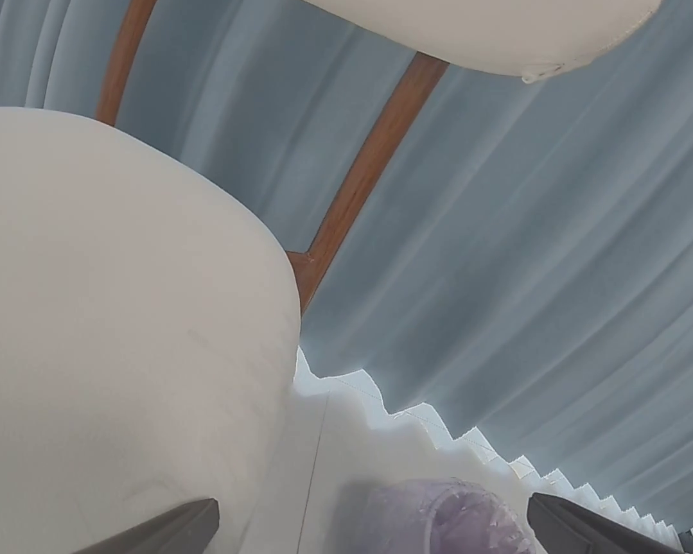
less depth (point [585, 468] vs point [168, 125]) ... point [168, 125]
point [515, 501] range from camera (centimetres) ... 72.4
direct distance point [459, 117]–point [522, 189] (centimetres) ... 17.9
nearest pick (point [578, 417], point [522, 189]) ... point [522, 189]
